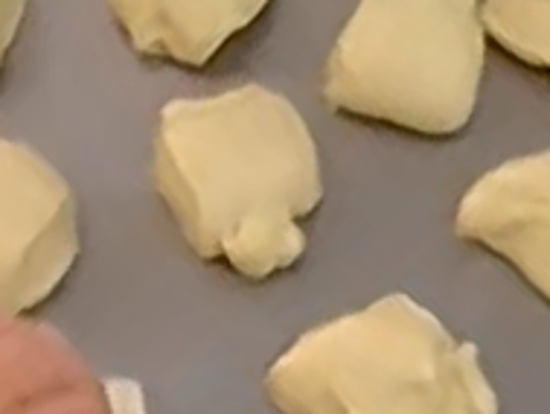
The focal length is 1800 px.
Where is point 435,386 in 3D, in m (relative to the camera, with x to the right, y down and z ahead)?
(0.054, 0.061, 0.611)

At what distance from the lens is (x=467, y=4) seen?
2.293 ft

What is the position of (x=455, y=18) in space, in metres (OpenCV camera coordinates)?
(0.070, -0.072, 0.696)

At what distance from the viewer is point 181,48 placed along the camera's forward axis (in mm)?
691

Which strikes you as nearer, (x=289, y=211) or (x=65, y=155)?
(x=289, y=211)

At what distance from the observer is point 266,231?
65.3 cm

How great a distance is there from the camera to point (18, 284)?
25.14 inches

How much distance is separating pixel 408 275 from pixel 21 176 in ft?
0.493

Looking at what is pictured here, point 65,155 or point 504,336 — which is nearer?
point 504,336

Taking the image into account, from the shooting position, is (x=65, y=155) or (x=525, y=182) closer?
(x=525, y=182)

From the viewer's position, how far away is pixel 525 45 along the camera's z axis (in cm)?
69.9

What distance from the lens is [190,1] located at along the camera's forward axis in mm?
687

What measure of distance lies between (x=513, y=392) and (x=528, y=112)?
11.7cm

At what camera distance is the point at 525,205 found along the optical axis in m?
0.650

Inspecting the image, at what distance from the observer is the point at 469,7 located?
69.9 cm

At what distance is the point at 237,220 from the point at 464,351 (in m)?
0.094

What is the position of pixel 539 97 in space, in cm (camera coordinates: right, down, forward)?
(10.4, -4.3, 70.7)

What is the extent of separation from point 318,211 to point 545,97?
104 mm

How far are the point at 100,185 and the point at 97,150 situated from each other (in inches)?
0.64

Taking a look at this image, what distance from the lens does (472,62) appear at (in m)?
0.695

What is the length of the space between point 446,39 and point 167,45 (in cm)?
10.7
